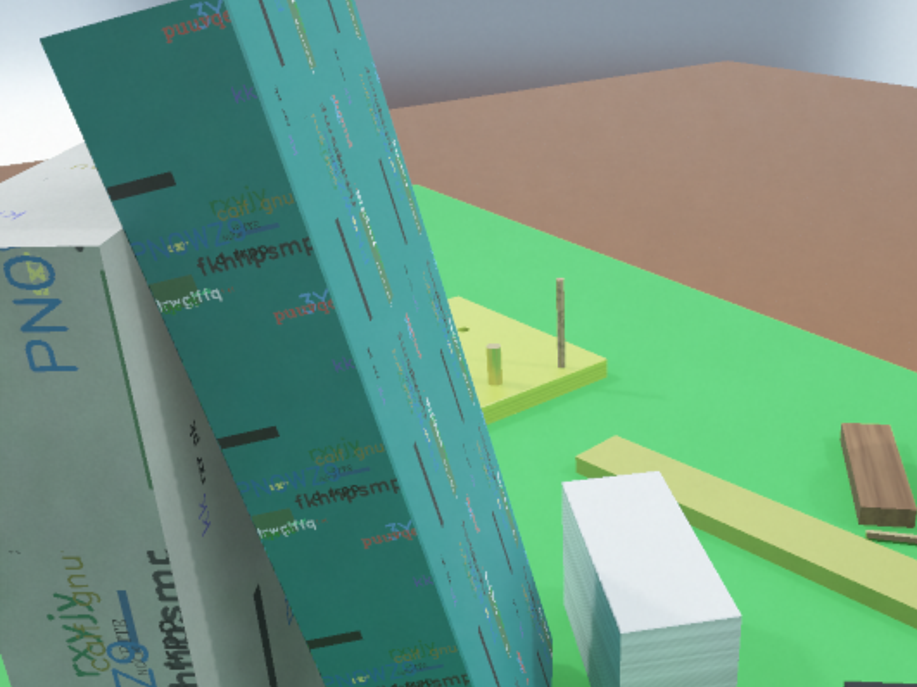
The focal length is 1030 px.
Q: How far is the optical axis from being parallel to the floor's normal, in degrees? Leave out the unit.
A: 67
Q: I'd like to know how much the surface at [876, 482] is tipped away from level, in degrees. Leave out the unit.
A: 0
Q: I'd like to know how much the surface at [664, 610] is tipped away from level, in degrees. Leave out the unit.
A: 0
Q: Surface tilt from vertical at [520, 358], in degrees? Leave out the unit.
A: 90
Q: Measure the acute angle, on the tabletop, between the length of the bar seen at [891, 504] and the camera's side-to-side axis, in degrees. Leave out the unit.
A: 77
